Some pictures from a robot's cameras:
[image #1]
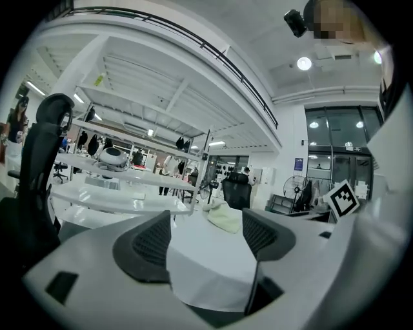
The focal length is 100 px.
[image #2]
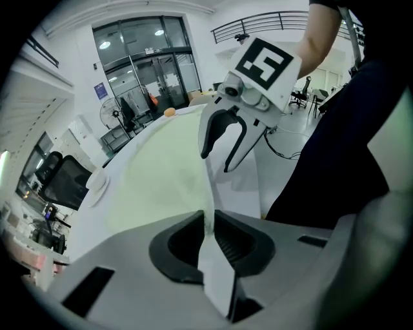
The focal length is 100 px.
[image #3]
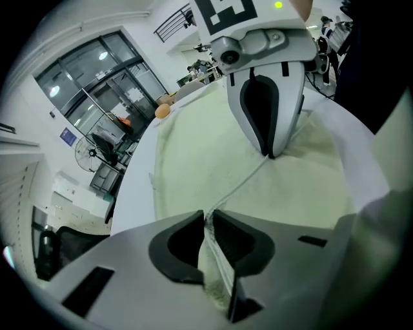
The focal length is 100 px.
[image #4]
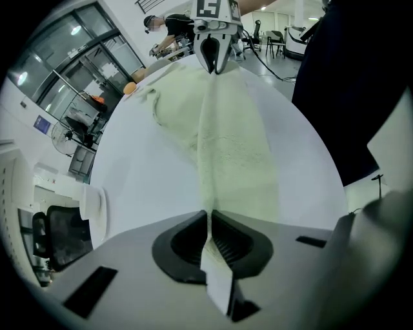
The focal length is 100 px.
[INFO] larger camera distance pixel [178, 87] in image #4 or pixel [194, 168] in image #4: Pixel [178, 87] in image #4.
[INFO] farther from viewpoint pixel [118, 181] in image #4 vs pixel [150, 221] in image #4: Pixel [118, 181] in image #4.
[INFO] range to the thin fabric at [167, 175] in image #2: 0.2 m.
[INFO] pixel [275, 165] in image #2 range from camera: 1.1 m.
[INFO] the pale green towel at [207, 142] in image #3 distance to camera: 0.2 m.
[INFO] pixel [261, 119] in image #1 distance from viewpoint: 2.1 m.
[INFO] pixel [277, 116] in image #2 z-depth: 0.1 m.
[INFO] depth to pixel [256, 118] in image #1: 1.9 m.
